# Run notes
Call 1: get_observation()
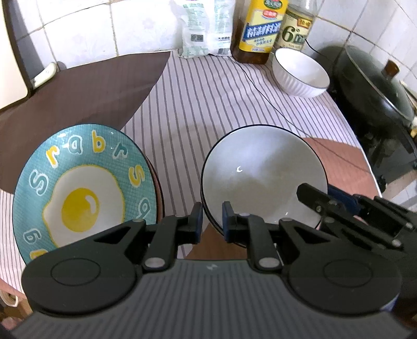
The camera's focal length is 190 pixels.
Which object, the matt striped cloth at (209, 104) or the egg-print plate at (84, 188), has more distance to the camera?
matt striped cloth
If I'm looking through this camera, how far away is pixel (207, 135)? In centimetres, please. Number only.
29.1
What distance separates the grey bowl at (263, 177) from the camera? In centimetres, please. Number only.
19.0
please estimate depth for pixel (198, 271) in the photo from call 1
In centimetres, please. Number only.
5.8
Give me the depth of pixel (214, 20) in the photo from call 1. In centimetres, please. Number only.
29.5
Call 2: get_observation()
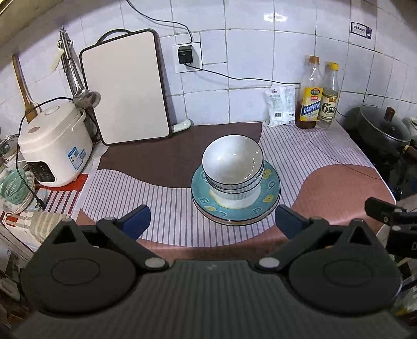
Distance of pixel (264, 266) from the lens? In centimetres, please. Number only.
5.9
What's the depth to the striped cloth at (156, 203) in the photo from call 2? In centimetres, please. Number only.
46.5
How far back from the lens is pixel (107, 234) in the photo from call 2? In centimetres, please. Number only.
7.8
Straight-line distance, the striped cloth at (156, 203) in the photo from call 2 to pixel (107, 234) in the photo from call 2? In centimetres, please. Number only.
40.1
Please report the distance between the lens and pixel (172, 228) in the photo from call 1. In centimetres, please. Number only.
8.6
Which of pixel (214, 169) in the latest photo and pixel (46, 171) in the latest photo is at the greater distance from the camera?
pixel (46, 171) in the latest photo
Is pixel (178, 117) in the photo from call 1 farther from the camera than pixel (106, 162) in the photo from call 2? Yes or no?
no
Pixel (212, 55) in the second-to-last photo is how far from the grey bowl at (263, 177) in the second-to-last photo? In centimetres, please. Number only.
31.4
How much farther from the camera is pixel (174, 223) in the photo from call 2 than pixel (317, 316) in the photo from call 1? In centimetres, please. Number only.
38.7
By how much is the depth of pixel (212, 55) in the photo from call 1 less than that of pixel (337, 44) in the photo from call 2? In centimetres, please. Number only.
11.0
